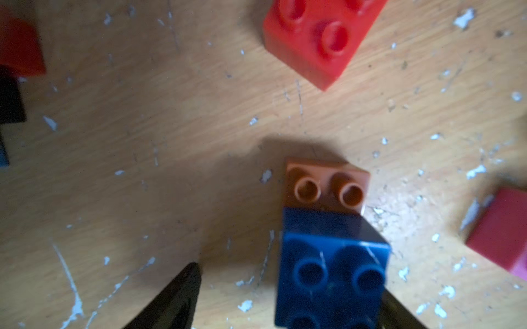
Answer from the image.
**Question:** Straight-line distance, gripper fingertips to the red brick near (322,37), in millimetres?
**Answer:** 97 millimetres

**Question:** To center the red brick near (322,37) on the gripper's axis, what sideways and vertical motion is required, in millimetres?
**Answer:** right by 16 millimetres, up by 96 millimetres

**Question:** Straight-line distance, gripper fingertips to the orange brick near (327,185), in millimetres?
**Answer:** 54 millimetres

